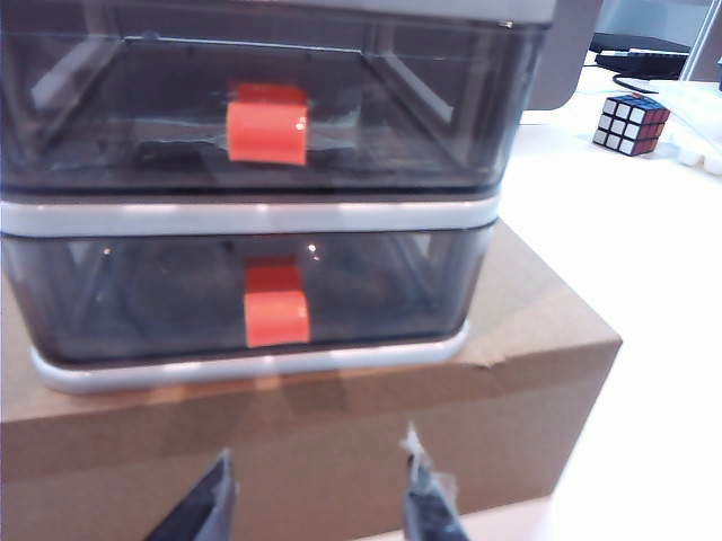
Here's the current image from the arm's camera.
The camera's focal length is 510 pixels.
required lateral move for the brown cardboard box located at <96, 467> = left
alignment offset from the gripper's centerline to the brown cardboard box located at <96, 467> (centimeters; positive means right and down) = [-7.2, 4.5]
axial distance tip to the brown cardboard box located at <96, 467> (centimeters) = 4.0
